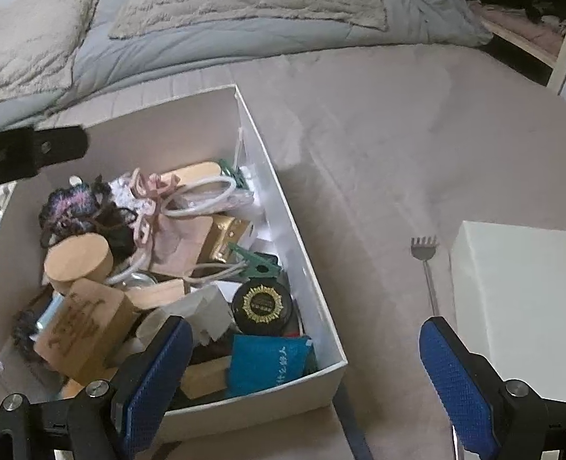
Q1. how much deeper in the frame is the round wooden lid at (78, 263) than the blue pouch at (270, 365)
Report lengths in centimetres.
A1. 3.9

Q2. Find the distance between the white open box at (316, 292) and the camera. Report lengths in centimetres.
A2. 17.3

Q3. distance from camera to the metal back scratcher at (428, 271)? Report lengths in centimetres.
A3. 31.9

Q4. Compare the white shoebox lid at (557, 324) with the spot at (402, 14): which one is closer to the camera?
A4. white shoebox lid at (557, 324)

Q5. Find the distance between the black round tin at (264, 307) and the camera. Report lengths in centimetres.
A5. 25.0

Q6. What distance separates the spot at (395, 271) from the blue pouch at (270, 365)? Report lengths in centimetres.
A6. 17.7

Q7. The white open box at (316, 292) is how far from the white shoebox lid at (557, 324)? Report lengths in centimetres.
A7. 23.7

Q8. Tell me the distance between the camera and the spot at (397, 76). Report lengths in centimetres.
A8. 60.7

